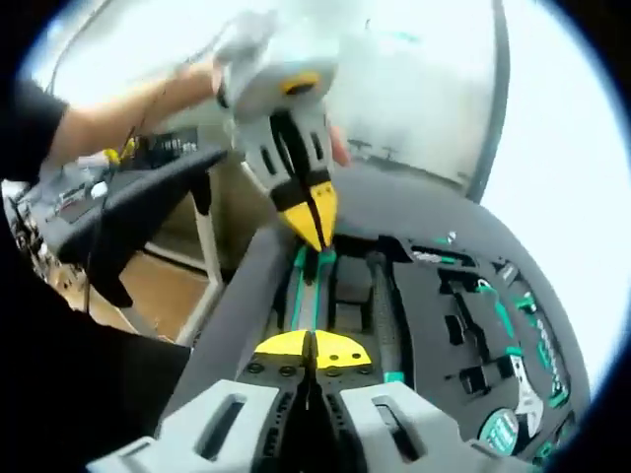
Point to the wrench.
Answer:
(527, 389)

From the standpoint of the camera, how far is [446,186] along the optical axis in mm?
694

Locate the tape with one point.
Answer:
(501, 429)

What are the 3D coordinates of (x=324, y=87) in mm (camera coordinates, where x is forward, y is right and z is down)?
(119, 8, -104)

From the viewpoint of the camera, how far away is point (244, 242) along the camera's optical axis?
1.00 meters

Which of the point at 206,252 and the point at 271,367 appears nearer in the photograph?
the point at 271,367

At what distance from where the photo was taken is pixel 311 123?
0.16m

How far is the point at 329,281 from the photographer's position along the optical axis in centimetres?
16.7

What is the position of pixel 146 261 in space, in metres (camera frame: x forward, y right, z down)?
(1.096, -1.151, 0.177)

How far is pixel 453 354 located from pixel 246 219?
0.93 meters

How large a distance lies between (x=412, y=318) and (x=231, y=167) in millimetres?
845

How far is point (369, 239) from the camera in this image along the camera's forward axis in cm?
21.6

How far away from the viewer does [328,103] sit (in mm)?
603

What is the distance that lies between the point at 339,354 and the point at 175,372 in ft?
0.84

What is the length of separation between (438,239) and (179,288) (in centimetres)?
124.3

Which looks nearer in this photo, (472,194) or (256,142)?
(256,142)

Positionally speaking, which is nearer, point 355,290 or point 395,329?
point 395,329

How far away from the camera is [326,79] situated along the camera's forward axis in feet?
0.35

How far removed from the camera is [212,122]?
662 millimetres
